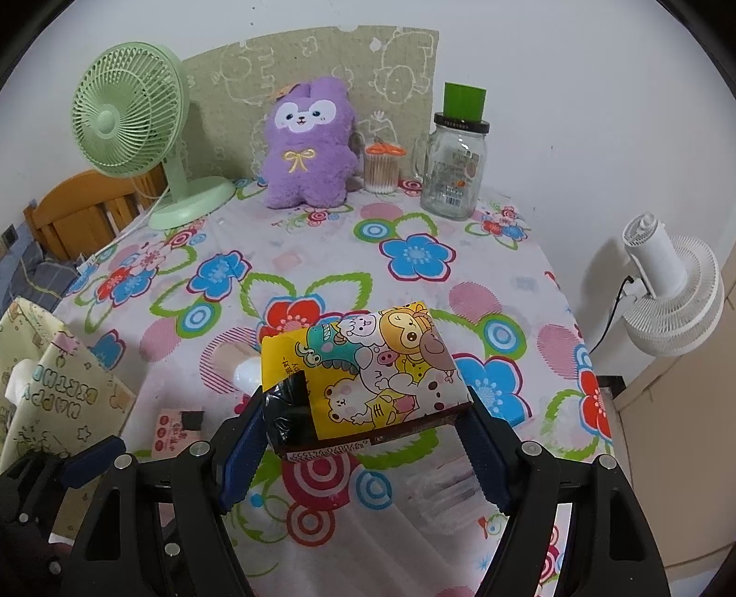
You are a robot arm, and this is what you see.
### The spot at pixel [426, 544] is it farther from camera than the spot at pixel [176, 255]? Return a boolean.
False

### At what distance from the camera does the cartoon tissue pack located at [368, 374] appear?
99 millimeters

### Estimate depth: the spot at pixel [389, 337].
108 millimeters

